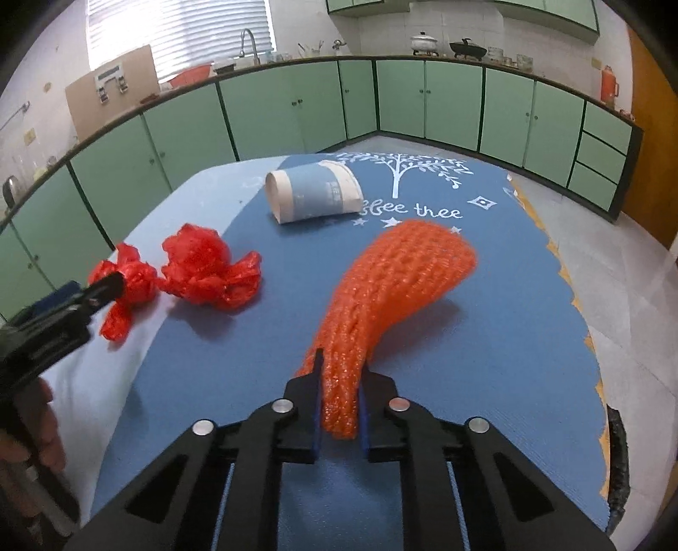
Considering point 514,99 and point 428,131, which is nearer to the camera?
point 514,99

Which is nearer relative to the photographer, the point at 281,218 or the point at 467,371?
the point at 467,371

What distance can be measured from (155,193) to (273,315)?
136.7 cm

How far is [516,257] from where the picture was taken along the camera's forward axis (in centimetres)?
18.1

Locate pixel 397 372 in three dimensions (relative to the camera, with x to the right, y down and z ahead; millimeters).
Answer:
(31, 45, 132)

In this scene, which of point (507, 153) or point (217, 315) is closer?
point (217, 315)

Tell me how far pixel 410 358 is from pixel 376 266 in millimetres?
55

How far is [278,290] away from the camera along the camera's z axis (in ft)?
0.598

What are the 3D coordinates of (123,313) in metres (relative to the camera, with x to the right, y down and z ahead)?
(-0.193, 0.022, 0.172)

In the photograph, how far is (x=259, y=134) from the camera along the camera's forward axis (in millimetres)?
1313

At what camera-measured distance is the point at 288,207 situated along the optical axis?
213mm

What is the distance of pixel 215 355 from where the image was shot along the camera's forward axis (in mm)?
150

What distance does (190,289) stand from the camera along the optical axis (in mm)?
148

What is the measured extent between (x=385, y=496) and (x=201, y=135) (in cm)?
153.8

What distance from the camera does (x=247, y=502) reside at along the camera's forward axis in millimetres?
41

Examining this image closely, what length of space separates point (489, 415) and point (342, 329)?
92mm

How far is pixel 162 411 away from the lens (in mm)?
123

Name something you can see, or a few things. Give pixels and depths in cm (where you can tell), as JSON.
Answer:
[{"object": "orange foam net", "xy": [398, 271]}, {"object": "counter", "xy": [508, 339], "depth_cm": 13.6}]
